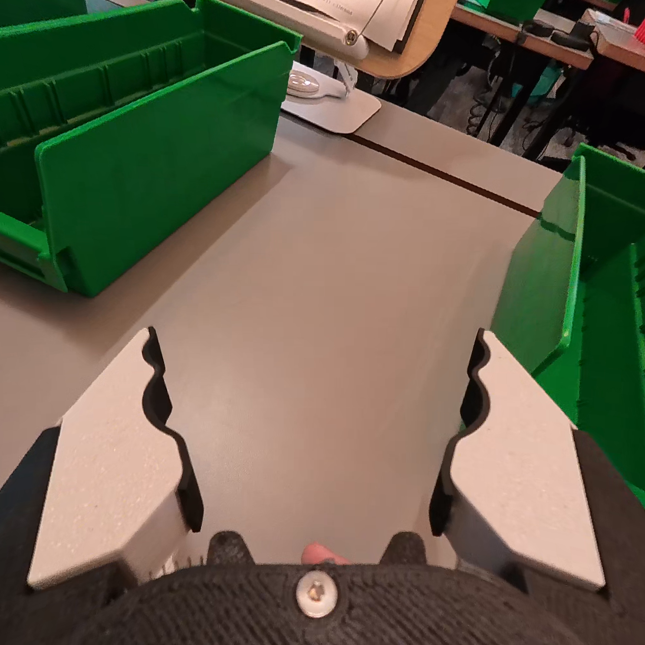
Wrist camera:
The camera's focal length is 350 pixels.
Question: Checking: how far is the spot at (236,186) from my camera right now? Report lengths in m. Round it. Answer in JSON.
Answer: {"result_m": 0.35}

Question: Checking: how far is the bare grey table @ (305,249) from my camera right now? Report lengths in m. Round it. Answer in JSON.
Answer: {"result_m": 0.31}

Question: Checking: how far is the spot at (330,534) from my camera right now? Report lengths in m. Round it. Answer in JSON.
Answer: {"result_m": 0.17}

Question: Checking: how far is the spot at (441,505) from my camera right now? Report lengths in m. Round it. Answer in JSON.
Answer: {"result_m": 0.07}

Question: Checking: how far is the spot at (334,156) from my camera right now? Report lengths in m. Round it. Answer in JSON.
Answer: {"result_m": 0.43}

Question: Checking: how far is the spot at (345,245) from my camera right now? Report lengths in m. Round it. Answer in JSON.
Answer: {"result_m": 0.33}

